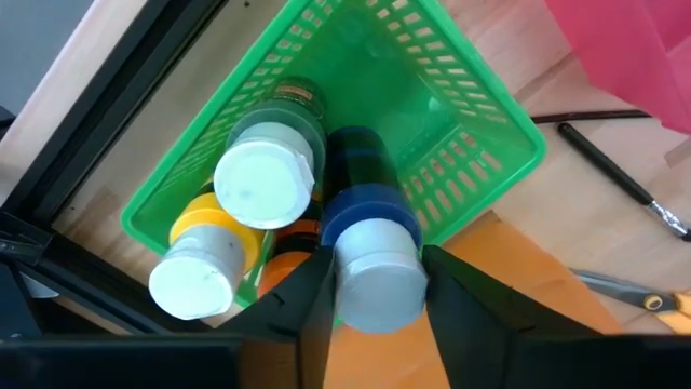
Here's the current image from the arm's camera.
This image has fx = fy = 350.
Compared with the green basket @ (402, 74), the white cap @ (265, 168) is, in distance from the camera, closer.
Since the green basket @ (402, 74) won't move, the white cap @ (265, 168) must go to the right in the image to meet it.
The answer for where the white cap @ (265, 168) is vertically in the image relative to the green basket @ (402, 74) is down.
